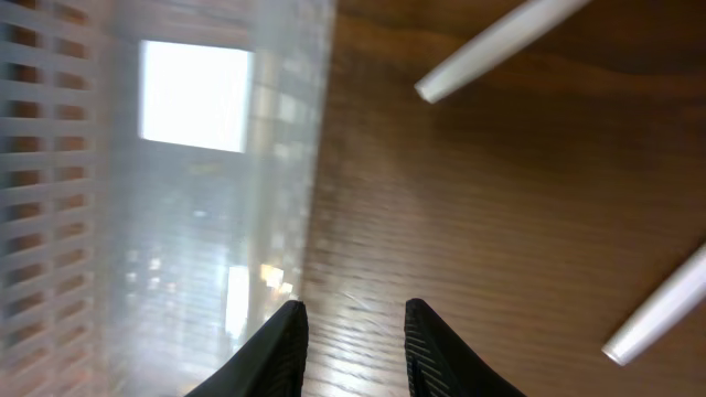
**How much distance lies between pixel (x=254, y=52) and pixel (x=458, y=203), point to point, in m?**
Approximately 0.113 m.

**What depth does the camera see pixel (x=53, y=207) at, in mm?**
The depth is 179 mm.

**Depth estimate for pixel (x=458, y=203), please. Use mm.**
159 mm, roughly.

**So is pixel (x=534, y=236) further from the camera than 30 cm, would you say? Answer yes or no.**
no

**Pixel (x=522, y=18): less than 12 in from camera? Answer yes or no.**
yes

